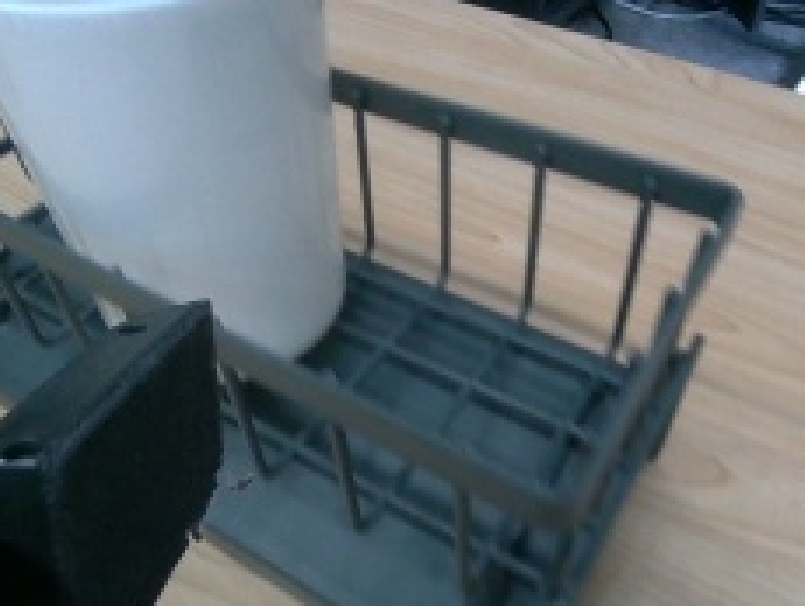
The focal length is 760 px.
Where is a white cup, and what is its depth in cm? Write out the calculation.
Location: (208, 176)
Edges: (14, 136), (332, 112)
Apparent size = √((332 - 14)² + (136 - 112)²) = 319 px
Actual size ≈ 6.3 cm
Depth = focal length × actual size / apparent size = 760 × 6.3 / 319 = 15.0 cm
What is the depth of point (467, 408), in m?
0.205
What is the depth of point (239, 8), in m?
0.131
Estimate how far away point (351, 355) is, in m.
0.215
